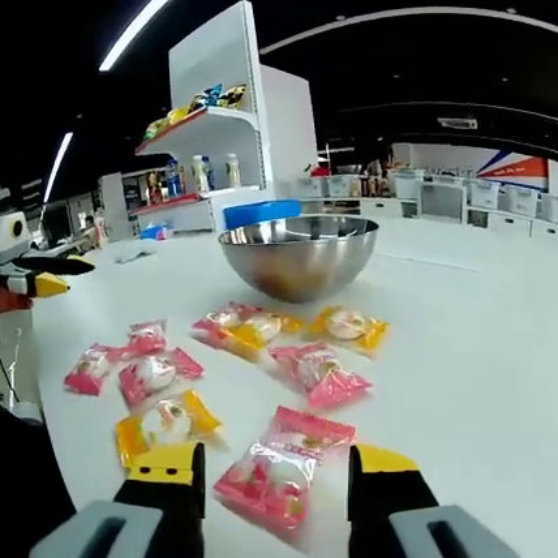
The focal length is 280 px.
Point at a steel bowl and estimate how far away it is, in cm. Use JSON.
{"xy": [296, 260], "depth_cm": 26.0}
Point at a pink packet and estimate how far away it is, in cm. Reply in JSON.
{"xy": [313, 368], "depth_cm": 19.6}
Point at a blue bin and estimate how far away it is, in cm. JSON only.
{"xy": [277, 209], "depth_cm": 101.6}
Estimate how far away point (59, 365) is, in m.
0.260
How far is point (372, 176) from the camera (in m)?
2.211
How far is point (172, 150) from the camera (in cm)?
131.2
